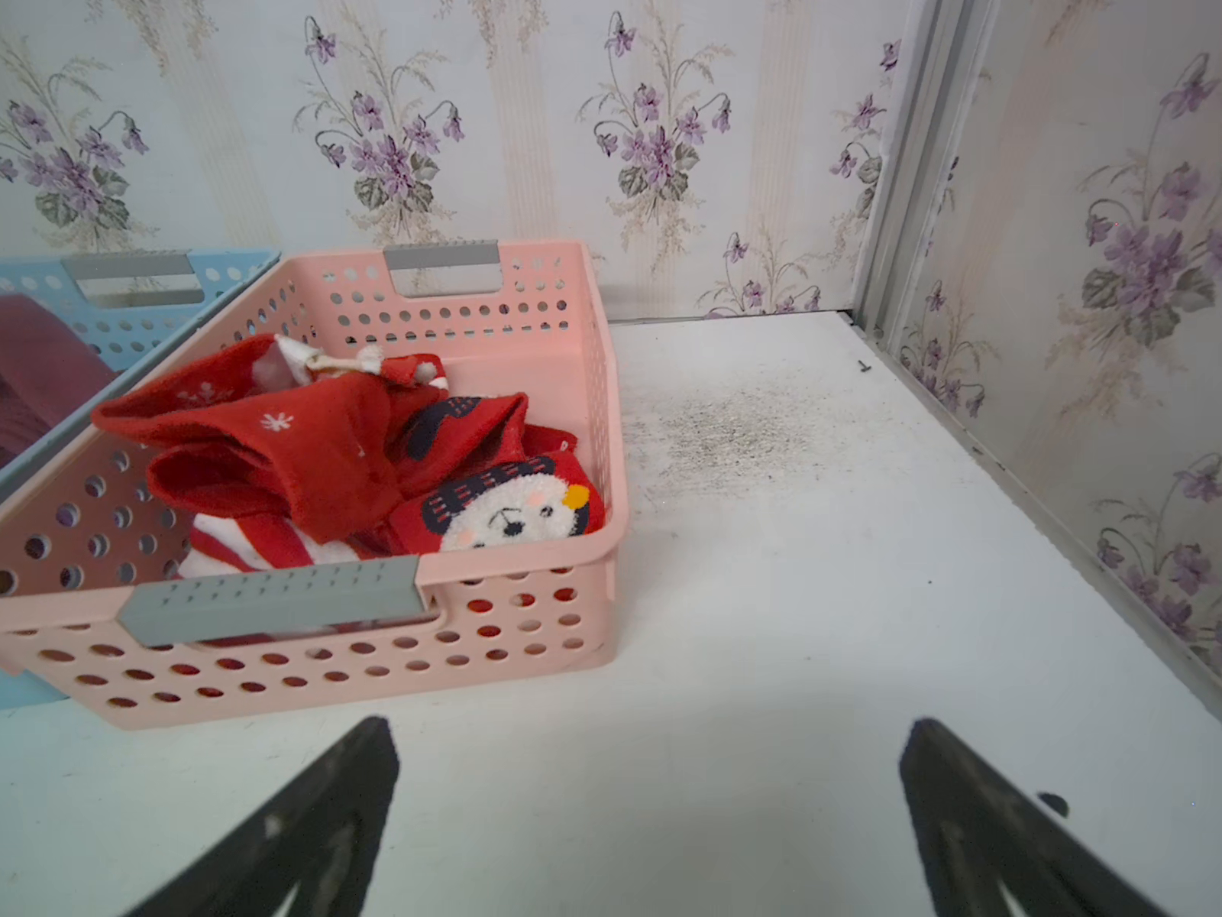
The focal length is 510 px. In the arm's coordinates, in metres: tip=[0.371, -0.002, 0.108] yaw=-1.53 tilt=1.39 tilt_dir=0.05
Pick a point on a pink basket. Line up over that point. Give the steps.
Pink basket: at (76, 552)
Going straight down, the gripper lands: below the image
Error right in the image ≈ -0.208 m
Error up in the image ≈ 0.082 m
Image right, in the arm's axes = (cos(yaw), sin(yaw)) = (cos(-1.53), sin(-1.53)) = (0.041, -0.999)
Image up, in the arm's axes = (-sin(yaw), cos(yaw)) = (0.999, 0.041)
Move = error right * image right + error up * image up = -0.208 * (0.041, -0.999) + 0.082 * (0.999, 0.041) = (0.073, 0.211) m
New position = tip + move = (0.371, -0.002) + (0.073, 0.211) = (0.444, 0.209) m
Distance to move = sqrt(0.073^2 + 0.211^2) = 0.223 m
Lined up before moving (within 0.02 m)? 0.223 >= 0.02, so no
